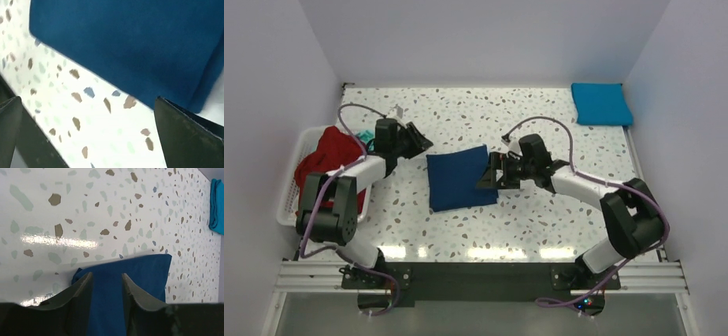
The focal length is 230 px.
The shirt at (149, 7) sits 4 inches from the gripper's fingertips.
